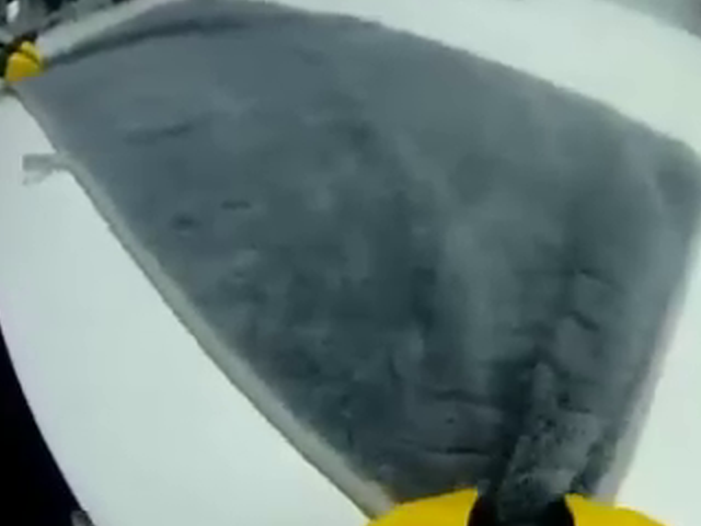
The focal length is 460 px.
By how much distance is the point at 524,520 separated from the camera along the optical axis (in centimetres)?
10.1

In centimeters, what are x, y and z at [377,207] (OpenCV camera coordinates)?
(1.2, -2.5, 20.9)

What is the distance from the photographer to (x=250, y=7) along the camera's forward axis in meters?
0.517

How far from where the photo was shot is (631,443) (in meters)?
0.122

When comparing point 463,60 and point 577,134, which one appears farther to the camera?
point 463,60

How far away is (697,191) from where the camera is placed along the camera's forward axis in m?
0.227

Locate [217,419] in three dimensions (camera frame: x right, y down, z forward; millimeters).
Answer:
(-45, 48, 139)

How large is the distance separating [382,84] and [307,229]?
0.544ft

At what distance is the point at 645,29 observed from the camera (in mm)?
635

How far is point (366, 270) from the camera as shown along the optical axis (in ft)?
0.590

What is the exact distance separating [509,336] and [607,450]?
0.173 feet

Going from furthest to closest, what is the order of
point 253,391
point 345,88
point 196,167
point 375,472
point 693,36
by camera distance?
1. point 693,36
2. point 345,88
3. point 196,167
4. point 253,391
5. point 375,472

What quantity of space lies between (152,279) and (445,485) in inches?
5.45

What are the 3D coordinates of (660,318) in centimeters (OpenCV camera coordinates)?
(12.4, 2.3, 15.7)

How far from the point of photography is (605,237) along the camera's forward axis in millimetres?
191

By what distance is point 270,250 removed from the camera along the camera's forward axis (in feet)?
0.628

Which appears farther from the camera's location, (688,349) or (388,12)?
(388,12)

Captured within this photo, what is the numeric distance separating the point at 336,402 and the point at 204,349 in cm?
5.2

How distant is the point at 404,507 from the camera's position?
9.5cm

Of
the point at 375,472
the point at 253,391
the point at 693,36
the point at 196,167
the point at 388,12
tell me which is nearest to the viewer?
the point at 375,472

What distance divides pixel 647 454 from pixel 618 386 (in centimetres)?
2.6

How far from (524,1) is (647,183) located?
588 mm

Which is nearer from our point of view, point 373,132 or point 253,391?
point 253,391
